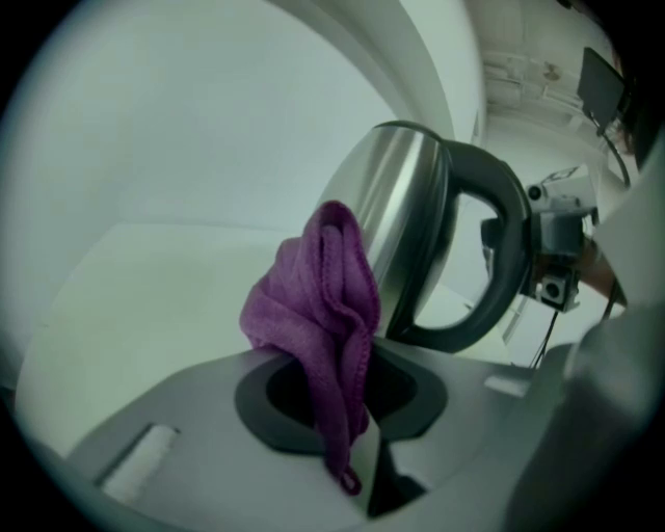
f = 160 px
sensor-to-point (282, 155) distance ... 0.324 metres
3D distance between point (193, 329) and point (330, 302) ... 0.224 metres
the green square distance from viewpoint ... no green square visible
measured depth of the purple cloth ... 0.084 metres
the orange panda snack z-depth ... not in view
